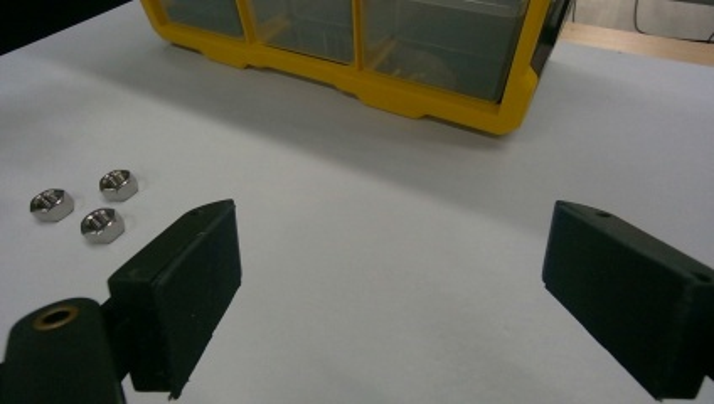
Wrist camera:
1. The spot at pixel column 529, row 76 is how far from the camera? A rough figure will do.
0.24 m
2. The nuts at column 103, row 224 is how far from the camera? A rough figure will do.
0.23 m
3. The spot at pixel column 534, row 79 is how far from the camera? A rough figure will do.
0.24 m
